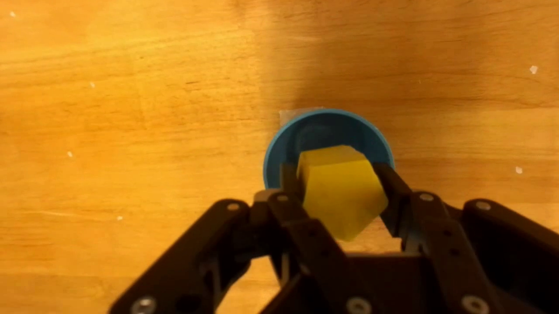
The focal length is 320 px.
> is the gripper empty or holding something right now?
Holding something
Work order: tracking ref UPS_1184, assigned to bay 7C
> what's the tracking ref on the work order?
UPS_1184
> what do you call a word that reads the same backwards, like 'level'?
A palindrome
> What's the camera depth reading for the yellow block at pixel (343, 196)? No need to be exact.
6 inches.
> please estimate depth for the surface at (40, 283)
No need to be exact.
14 inches.
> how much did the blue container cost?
Can't tell from the photo
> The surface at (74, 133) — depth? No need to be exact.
12 inches.
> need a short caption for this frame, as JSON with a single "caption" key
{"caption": "A gripper holds a yellow block over a round blue container on a wooden surface"}
